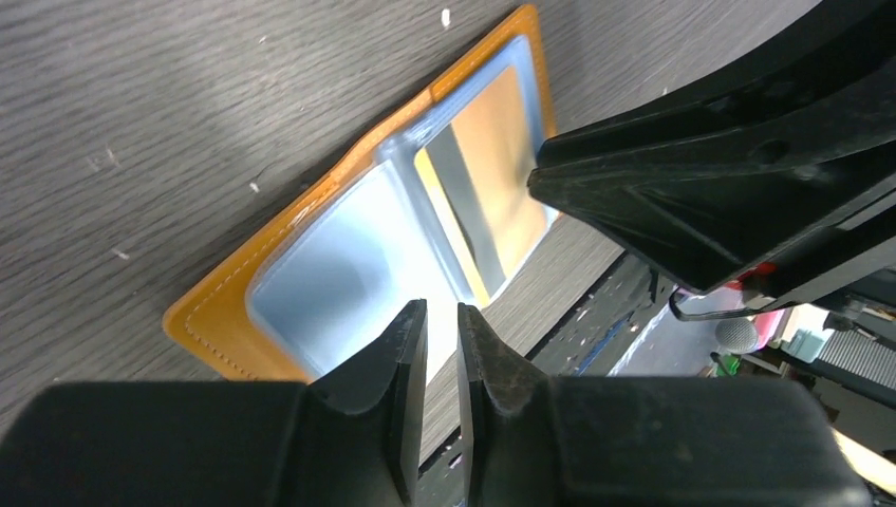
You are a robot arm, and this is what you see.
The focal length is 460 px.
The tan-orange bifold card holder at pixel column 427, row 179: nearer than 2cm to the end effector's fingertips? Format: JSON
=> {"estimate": false}
